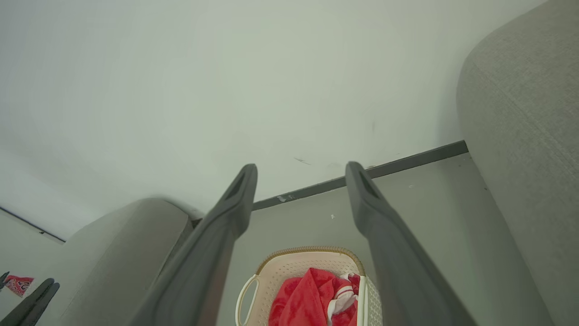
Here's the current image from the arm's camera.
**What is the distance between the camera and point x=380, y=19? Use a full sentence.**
The estimated depth of point x=380, y=19 from the camera is 40.6 cm.

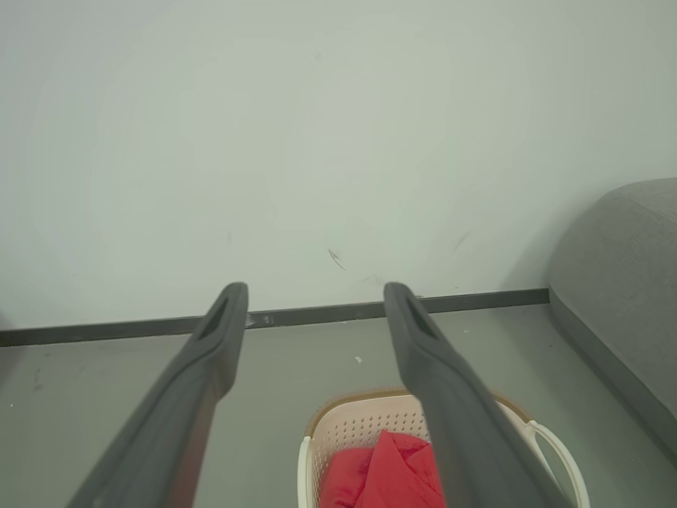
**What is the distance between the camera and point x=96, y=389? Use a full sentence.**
The estimated depth of point x=96, y=389 from the camera is 57.4 cm.

